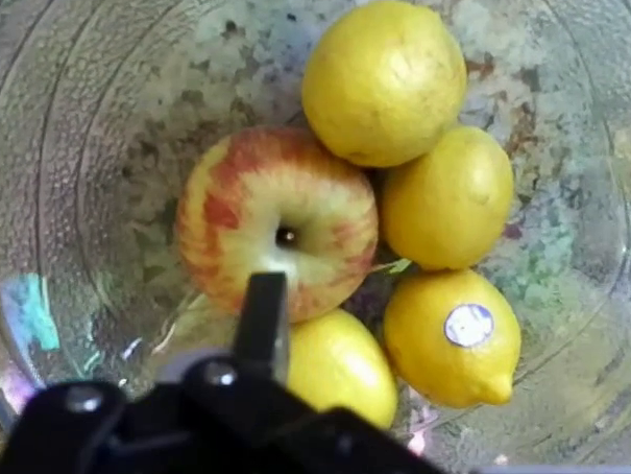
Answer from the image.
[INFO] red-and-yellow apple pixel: (274, 213)
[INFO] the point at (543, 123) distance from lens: 35.3 cm
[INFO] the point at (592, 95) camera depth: 33.9 cm
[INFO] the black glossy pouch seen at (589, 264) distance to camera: not in frame
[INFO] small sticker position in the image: (467, 325)
